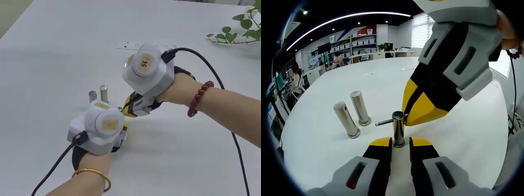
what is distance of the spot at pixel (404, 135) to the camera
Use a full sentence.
The spot at pixel (404, 135) has a depth from the camera of 0.13 m.
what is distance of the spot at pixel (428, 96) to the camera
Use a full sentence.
The spot at pixel (428, 96) has a depth from the camera of 0.07 m.
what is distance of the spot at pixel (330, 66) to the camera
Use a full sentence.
The spot at pixel (330, 66) has a depth from the camera of 2.65 m.
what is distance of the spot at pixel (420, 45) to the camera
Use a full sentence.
The spot at pixel (420, 45) has a depth from the camera of 3.12 m.
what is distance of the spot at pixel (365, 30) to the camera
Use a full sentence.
The spot at pixel (365, 30) has a depth from the camera of 3.43 m.
